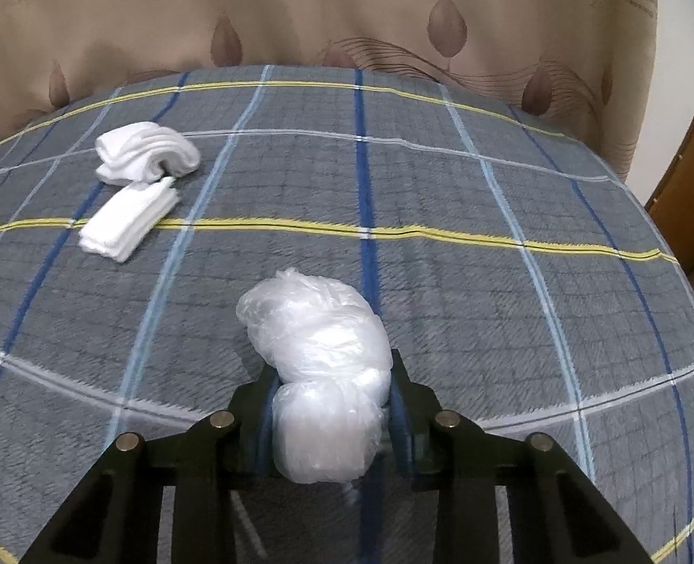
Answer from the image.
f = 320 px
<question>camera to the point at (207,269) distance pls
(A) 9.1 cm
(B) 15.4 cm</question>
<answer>B</answer>
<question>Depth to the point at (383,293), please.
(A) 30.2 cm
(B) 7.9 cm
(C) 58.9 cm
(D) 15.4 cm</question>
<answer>D</answer>
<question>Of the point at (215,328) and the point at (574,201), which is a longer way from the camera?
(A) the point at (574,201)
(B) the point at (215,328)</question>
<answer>A</answer>
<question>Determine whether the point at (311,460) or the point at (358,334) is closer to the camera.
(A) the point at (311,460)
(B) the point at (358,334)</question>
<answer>A</answer>
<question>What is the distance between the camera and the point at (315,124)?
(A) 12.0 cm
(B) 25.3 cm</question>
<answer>B</answer>
